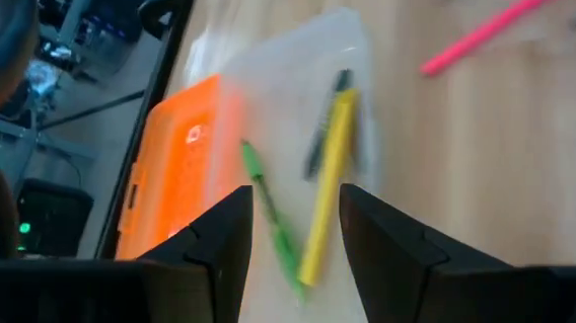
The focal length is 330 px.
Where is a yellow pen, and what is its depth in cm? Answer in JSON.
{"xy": [343, 114], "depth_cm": 23.3}
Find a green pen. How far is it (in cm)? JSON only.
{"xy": [287, 251], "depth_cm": 22.5}
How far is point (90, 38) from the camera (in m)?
3.158
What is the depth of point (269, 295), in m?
0.231
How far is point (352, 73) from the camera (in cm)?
25.3
